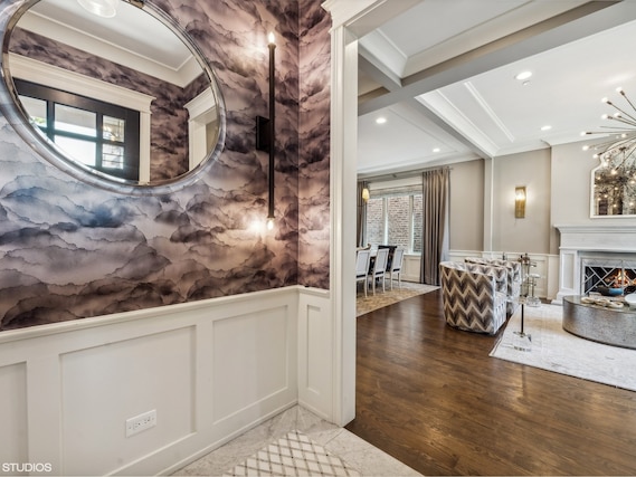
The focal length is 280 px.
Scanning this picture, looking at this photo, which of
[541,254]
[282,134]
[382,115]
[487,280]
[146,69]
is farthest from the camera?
[541,254]

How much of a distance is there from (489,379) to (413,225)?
5.38 meters

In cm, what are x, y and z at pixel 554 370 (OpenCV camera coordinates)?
(214, 119, 256)

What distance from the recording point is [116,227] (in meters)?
1.28

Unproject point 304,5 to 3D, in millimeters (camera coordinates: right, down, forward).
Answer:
(-97, -1669, 2027)

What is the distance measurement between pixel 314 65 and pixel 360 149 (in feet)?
14.1

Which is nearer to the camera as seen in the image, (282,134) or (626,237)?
(282,134)

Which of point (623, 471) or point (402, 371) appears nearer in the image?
point (623, 471)

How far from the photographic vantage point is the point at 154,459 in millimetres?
1403

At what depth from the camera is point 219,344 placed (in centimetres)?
165

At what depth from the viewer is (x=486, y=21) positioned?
98.9 inches

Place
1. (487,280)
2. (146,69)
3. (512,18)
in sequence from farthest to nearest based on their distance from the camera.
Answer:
(487,280) → (512,18) → (146,69)

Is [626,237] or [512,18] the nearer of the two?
[512,18]

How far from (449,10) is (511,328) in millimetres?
3608

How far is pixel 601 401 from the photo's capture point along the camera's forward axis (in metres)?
2.10

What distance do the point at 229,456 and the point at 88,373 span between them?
87cm

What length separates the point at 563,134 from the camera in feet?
16.5

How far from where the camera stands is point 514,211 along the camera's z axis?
585cm

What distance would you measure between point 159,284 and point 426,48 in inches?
128

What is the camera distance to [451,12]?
2409 millimetres

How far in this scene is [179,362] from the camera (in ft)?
4.89

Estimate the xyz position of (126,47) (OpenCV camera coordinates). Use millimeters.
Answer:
(-890, -890, 1319)

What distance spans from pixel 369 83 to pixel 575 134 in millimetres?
4100
